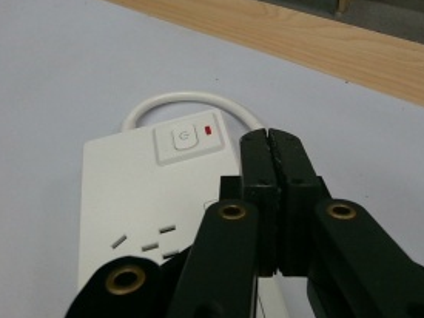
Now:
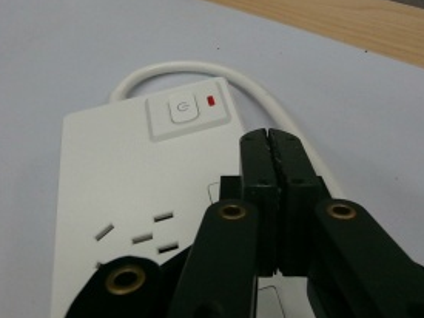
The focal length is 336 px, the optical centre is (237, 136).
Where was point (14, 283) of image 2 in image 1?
[43, 284]
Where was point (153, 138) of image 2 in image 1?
[159, 162]
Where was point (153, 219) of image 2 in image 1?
[159, 231]
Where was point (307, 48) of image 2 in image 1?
[295, 79]
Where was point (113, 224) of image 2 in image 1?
[126, 235]
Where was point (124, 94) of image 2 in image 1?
[134, 122]
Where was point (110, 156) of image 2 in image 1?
[123, 178]
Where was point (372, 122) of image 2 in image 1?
[348, 146]
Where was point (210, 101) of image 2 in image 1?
[207, 130]
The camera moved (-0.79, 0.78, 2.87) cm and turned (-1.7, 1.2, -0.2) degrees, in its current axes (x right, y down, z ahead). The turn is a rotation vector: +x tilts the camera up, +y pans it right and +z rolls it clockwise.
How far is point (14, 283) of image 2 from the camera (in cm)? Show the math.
Match in image 1: (43, 284)
Lens distortion: small
Without the rotation = (43, 284) rotated by (1.7, -1.2, 0.2) degrees = (36, 273)
Shift in x = 36 − 14 = 22 px
Pixels from centre = 36 − 237 = -201 px
Depth = (focal length × move right − pixels from centre × move ahead) ÷ shift = (336 × (-0.79) − (-201) × 2.87) ÷ 22 = (-265.44 − (-576.87)) ÷ 22 = 311.43 ÷ 22 = 14.2 cm
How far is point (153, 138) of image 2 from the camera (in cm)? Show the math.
Match in image 1: (159, 162)
Lens distortion: small
Without the rotation = (159, 162) rotated by (1.7, -1.2, 0.2) degrees = (152, 152)
Shift in y = 152 − 138 = 14 px
Pixels from centre = 152 − 136 = 16 px
Depth = (focal length × move down − pixels from centre × move ahead) ÷ shift = (336 × 0.78 − 16 × 2.87) ÷ 14 = (262.08 − 45.92) ÷ 14 = 216.16 ÷ 14 = 15.4 cm
